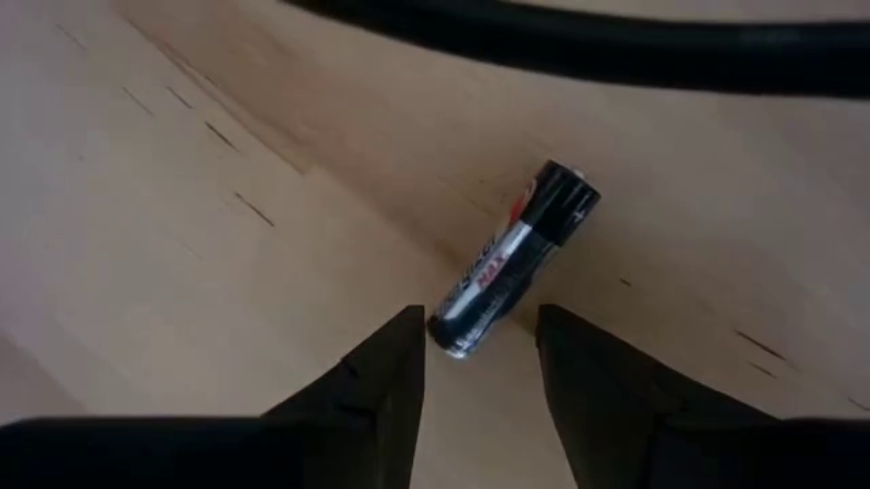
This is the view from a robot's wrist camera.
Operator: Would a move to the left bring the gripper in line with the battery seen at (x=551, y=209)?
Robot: no
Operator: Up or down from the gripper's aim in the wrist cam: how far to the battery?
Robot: 3.1cm up
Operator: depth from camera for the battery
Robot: 9.4cm
